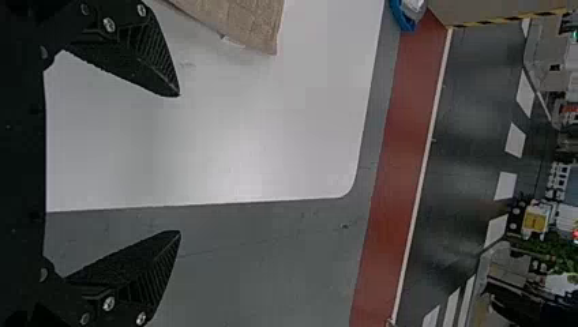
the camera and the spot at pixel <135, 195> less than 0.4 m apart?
yes
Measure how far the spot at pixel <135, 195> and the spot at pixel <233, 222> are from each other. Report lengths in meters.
1.13
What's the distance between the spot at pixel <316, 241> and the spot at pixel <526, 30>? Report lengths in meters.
5.72
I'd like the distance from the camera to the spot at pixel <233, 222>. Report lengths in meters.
1.37
